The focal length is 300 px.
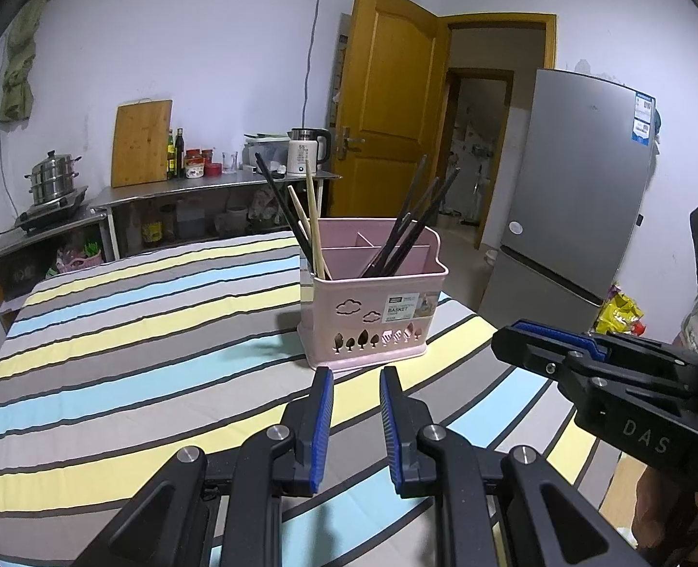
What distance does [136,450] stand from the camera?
18.3 centimetres

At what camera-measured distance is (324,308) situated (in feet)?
0.910

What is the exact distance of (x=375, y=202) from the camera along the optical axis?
5.959ft

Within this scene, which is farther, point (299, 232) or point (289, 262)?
point (289, 262)

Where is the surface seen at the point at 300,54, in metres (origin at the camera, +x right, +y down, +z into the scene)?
(-0.306, -1.390, 1.392)

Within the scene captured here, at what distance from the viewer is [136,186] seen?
3.645 feet

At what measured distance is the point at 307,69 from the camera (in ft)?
4.825

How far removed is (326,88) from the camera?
1607mm

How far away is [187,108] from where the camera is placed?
1208 millimetres

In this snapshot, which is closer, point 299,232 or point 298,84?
point 299,232

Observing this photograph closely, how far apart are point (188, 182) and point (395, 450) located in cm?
144.3

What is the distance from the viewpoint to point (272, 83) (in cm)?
140.8

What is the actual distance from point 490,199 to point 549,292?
2.170 meters

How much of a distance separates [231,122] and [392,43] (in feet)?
3.386

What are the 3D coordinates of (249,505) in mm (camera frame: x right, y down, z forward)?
(-23, 49, 50)

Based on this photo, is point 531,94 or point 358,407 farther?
point 531,94

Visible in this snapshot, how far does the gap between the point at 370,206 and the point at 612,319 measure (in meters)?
1.476

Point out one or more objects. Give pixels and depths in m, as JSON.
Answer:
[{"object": "striped tablecloth", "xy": [135, 347], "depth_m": 0.293}, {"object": "kettle", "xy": [307, 151], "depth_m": 1.289}, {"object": "open yellow door", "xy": [387, 100], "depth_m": 1.499}, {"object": "steel counter", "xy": [208, 185], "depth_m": 1.103}, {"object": "grey fridge", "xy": [576, 192], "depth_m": 0.774}, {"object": "pink utensil basket", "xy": [370, 316], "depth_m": 0.297}]
